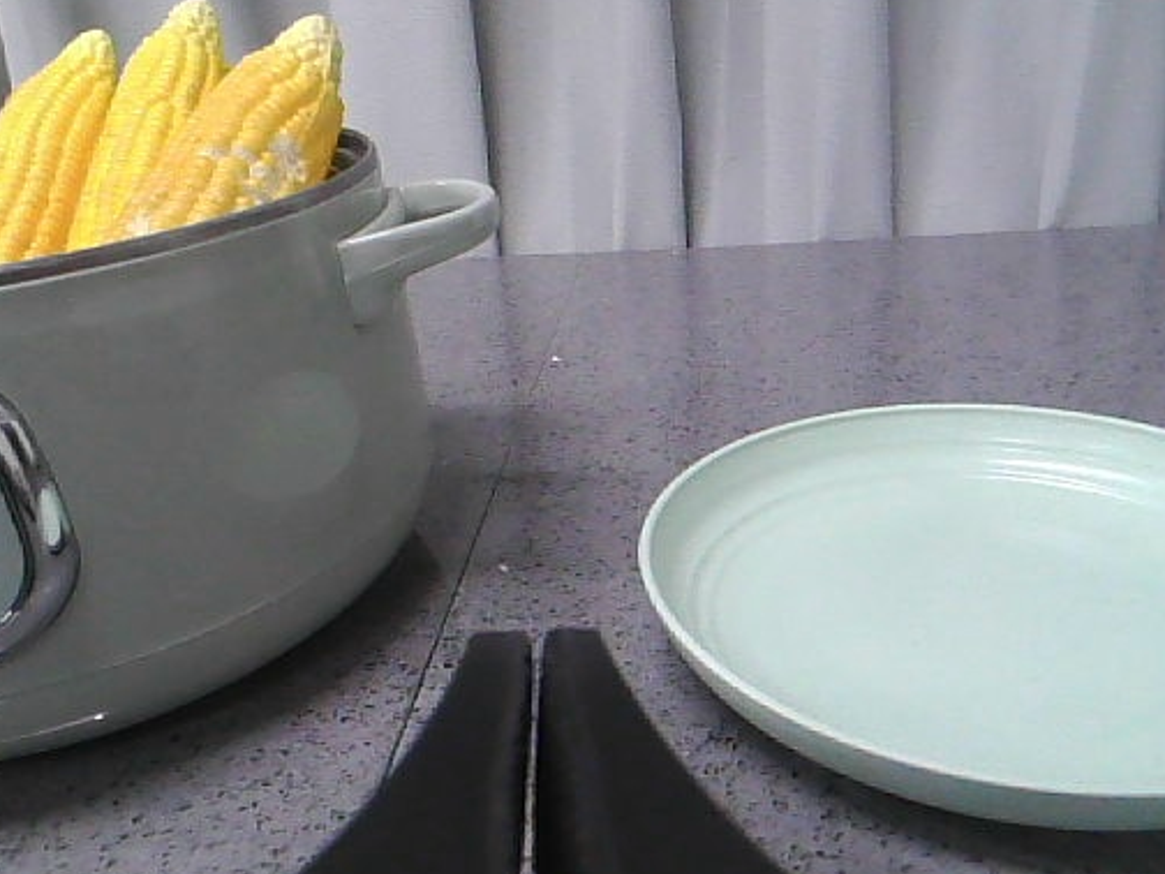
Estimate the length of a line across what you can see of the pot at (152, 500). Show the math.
Actual size ≈ 11.7 cm
Edges: (77, 252), (209, 688)
Size in the image = √((209 - 77)² + (688 - 252)²) = 456 px
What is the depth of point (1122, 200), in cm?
70.0
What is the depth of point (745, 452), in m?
0.388
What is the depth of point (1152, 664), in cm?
29.6
